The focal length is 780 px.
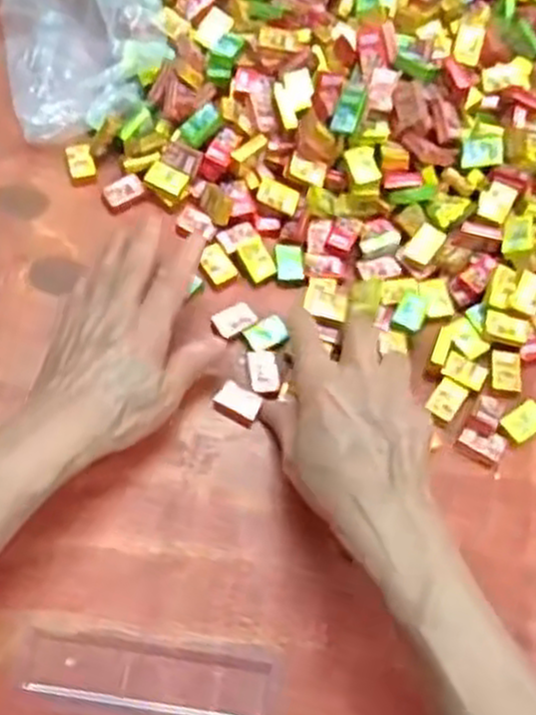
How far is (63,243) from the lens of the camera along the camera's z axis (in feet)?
1.629

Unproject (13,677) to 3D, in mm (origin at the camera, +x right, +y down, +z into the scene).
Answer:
(-128, 161, 373)

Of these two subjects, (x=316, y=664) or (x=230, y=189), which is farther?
(x=230, y=189)

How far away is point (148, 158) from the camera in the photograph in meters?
0.513

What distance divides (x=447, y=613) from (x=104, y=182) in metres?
0.344

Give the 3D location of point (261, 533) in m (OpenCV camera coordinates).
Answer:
(-0.004, 0.098, 0.427)

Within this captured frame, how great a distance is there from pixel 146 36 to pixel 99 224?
14.7cm

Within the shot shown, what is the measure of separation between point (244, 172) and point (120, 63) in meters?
0.115

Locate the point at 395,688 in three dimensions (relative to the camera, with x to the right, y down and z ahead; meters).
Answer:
(0.065, 0.171, 0.396)

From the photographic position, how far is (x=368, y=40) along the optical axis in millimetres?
531

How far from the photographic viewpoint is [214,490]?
17.14 inches

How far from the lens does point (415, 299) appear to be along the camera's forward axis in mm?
497

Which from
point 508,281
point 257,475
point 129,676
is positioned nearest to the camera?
point 129,676

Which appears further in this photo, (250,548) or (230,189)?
(230,189)

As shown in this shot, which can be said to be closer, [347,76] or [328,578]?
[328,578]

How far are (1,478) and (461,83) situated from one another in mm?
372

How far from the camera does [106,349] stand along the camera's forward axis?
1.354 ft

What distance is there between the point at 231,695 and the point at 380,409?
0.166 metres

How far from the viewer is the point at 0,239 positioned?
19.37 inches

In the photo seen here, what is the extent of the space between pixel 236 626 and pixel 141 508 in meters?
0.082

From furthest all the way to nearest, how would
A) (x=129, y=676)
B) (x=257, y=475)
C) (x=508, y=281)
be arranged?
1. (x=508, y=281)
2. (x=257, y=475)
3. (x=129, y=676)

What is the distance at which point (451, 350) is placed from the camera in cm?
48.1

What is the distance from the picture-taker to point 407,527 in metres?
0.355
